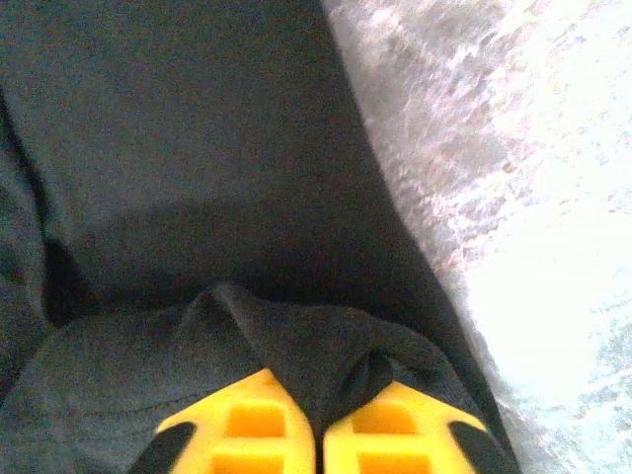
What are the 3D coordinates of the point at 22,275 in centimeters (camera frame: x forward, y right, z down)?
(14.5, -11.3, 1.6)

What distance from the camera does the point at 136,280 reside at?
0.137m

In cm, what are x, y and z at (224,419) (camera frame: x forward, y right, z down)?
(6.5, -1.6, 3.1)

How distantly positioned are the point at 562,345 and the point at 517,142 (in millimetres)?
67

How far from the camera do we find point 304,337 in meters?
0.083

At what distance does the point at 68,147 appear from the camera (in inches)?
4.98

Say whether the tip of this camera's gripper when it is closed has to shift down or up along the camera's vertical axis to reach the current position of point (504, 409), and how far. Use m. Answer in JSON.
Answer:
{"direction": "down", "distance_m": 0.028}

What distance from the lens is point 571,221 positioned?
107mm

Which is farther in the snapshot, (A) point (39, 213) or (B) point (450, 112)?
(A) point (39, 213)

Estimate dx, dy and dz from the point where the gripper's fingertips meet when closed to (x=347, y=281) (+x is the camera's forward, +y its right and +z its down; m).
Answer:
(0.027, 0.008, -0.020)

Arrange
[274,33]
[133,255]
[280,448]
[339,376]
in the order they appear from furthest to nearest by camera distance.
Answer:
[133,255] → [274,33] → [339,376] → [280,448]

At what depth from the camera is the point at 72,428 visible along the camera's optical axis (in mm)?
123

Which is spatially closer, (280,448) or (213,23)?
(280,448)

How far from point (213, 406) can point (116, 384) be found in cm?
6.2

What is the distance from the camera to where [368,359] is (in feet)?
0.262

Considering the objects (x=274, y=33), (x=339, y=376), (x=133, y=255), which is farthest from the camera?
(x=133, y=255)

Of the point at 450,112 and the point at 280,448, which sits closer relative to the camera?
the point at 280,448

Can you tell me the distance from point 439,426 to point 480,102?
80 millimetres

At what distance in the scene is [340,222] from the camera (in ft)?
0.382

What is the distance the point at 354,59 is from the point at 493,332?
0.095 metres

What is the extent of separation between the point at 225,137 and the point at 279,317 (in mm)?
57

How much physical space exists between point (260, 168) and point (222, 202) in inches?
0.67

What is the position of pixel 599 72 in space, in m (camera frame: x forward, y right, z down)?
(0.092, 0.067, -0.039)

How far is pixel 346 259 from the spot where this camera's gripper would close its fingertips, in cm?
3.9

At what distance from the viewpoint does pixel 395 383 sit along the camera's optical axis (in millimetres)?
77

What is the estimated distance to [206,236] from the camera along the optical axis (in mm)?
125

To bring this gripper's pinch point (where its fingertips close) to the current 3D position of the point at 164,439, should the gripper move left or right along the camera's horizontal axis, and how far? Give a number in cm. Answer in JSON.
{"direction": "left", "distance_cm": 2.4}
